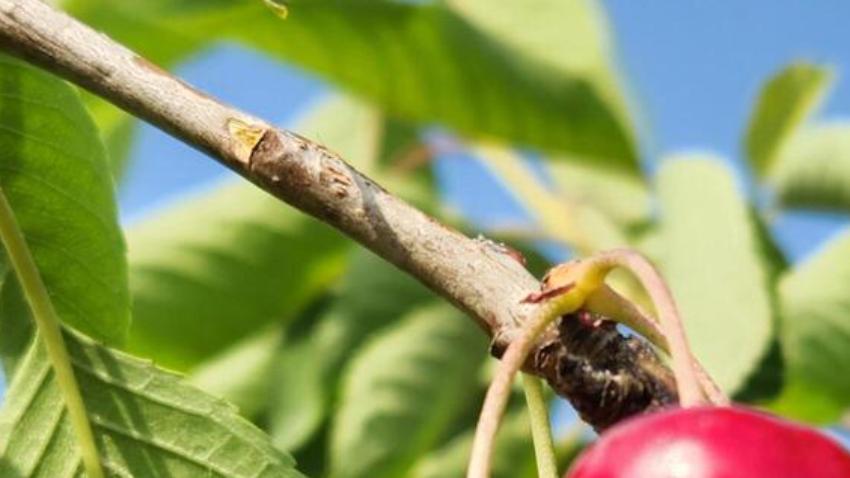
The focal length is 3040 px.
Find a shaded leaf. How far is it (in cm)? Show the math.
Pixel: (715, 264)
Edges: (687, 156), (742, 382)
Size in pixels = √((742 − 687)² + (382 − 156)²) = 233 px
Physical size ≈ 3.1 cm
Depth = focal length × physical size ÷ size in pixels = 3040 × 3.1 ÷ 233 = 40.4 cm
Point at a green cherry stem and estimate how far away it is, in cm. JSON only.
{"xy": [484, 471], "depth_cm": 19.8}
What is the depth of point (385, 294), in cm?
48.9
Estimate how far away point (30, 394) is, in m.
0.258
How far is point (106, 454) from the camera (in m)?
0.254
